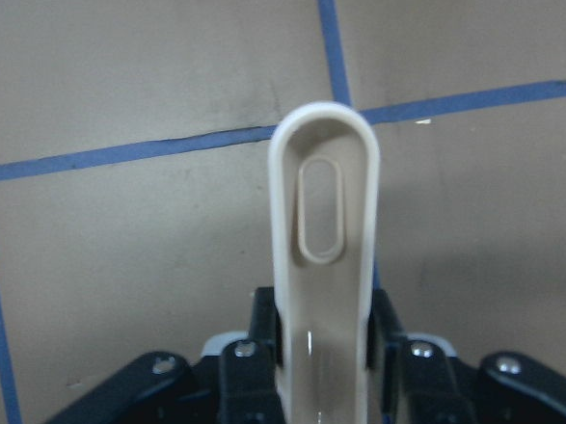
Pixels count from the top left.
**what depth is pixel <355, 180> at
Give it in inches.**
about 6.1 in

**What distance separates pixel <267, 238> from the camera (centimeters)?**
about 26.9 cm

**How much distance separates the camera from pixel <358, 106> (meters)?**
about 0.262 m

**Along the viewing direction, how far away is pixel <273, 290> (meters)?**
about 0.150 m

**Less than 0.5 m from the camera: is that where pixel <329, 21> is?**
yep

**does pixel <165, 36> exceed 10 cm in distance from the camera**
yep

